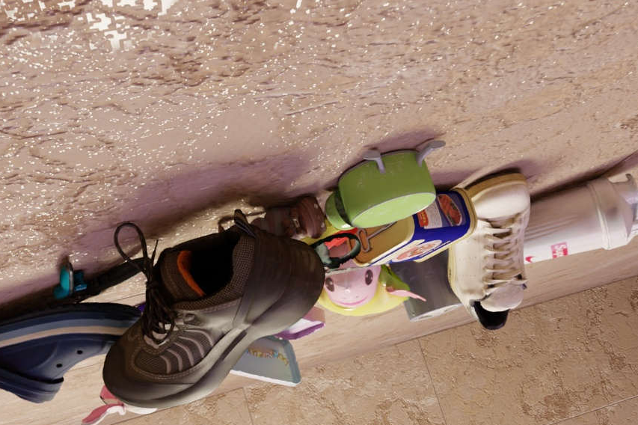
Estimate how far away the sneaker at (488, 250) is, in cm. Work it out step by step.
Edges: (498, 174), (489, 329)
Actual size across the view ≈ 18.5 cm
Apparent size = √((498 - 489)² + (329 - 174)²) = 155 px
Focal length ≈ 690 px
Depth = focal length · actual size / apparent size = 690 · 18.5 / 155 = 82.4 cm
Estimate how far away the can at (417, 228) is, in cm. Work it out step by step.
Edges: (354, 261), (472, 208)
Actual size across the view ≈ 14.1 cm
Apparent size = √((472 - 354)² + (261 - 208)²) = 129 px
Depth = focal length · actual size / apparent size = 690 · 14.1 / 129 = 75.4 cm
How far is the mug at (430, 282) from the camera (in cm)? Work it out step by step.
Edges: (413, 261), (428, 318)
Actual size across the view ≈ 8.4 cm
Apparent size = √((428 - 413)² + (318 - 261)²) = 59 px
Depth = focal length · actual size / apparent size = 690 · 8.4 / 59 = 98.2 cm
